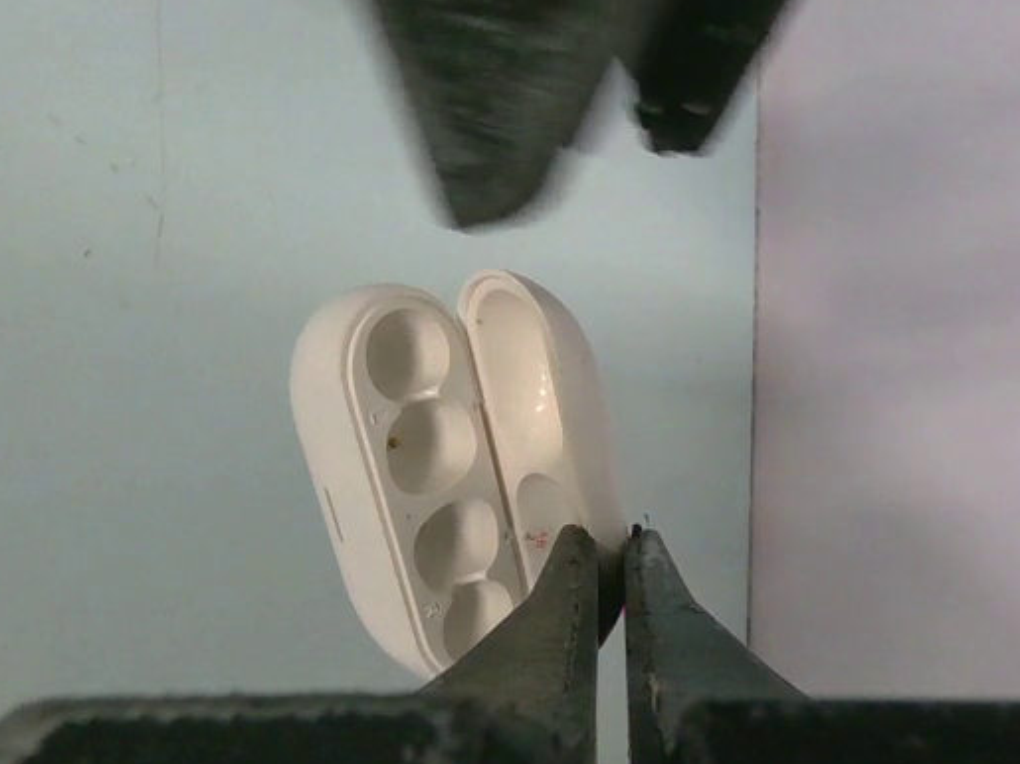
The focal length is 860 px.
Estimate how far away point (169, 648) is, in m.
0.364
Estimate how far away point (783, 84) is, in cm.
64.4
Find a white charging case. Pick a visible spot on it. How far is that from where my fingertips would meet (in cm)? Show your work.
Where the fingertips would meet: at (614, 545), depth ≈ 14.9 cm
White charging case: at (450, 408), depth ≈ 13.2 cm
Forward = object depth - fingertip depth = 13.2 - 14.9 = -1.7 cm
Right of the fingertips ≈ -2.5 cm
Down from the fingertips ≈ -2.3 cm
Straight-line distance = √(forward² + right² + down²) = √((-1.7)² + (-2.5)² + (-2.3)²) = 3.8 cm
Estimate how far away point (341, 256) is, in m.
0.423
